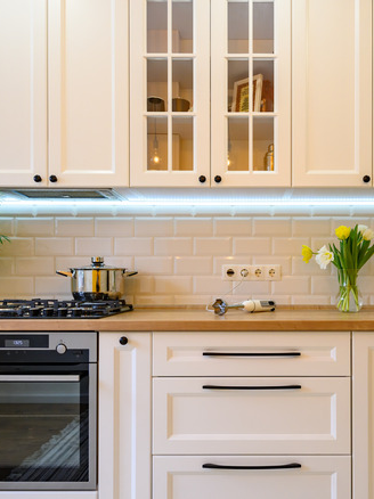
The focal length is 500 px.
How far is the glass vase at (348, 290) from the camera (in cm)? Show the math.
Edges: (350, 269), (349, 312)
Real size ≈ 19.3 cm
Apparent size = √((350 - 349)² + (312 - 269)²) = 43 px
Depth = focal length · real size / apparent size = 500 · 19.3 / 43 = 224.4 cm
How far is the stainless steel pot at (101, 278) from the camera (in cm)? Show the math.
Edges: (58, 274), (137, 271)
Real size ≈ 33.9 cm
Apparent size = √((137 - 58)² + (274 - 271)²) = 79 px
Depth = focal length · real size / apparent size = 500 · 33.9 / 79 = 214.6 cm
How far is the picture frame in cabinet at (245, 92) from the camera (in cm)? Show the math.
Edges: (257, 74), (257, 111)
Real size ≈ 15.5 cm
Apparent size = 111 - 74 = 37 px
Depth = focal length · real size / apparent size = 500 · 15.5 / 37 = 209.5 cm
